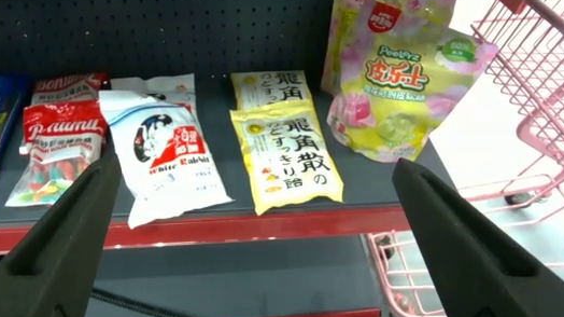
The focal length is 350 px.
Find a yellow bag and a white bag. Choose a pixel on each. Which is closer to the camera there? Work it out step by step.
Yellow bag: pixel (287, 160), depth ≈ 48.9 cm
White bag: pixel (172, 178), depth ≈ 44.0 cm
Depths: 44.0 < 48.9
Answer: white bag
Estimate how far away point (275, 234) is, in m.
0.471
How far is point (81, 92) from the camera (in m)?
0.559
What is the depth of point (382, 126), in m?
0.479
